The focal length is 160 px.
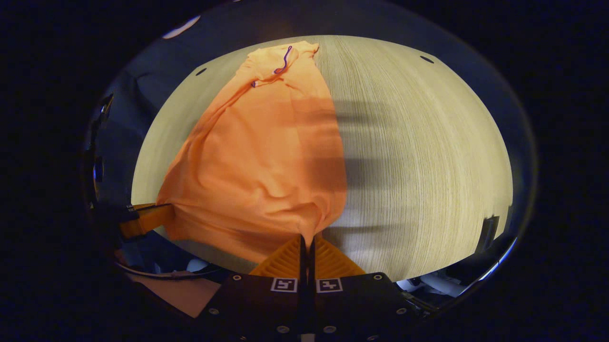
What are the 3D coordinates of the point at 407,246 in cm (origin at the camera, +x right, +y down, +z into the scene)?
(11.3, 9.0, 12.3)

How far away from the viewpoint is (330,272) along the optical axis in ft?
0.267

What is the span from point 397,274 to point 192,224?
0.277 metres

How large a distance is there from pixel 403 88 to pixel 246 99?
262mm

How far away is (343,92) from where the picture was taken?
0.189m

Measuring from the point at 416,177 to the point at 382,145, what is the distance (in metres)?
0.059

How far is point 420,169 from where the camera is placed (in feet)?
0.461

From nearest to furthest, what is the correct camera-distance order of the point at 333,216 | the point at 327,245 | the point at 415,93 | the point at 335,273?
the point at 335,273 → the point at 327,245 → the point at 333,216 → the point at 415,93

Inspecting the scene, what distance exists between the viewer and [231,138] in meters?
0.182

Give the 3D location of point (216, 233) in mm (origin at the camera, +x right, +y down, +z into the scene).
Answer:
(-112, 85, 156)

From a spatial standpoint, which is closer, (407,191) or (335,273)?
(335,273)

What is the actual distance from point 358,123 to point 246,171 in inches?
5.87

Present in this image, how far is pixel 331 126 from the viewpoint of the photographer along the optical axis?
17.0 cm

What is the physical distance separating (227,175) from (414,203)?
221 mm

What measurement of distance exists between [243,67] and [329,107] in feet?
0.875

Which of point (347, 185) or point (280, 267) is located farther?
point (347, 185)

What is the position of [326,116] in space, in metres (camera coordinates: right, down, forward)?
(0.026, -0.082, 0.174)

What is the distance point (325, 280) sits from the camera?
66mm

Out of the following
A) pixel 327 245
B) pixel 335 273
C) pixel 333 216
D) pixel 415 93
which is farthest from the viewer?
pixel 415 93

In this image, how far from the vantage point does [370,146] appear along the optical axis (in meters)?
0.159

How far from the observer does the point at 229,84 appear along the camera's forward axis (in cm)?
22.0

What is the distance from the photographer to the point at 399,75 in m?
0.188

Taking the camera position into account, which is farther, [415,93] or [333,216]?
[415,93]
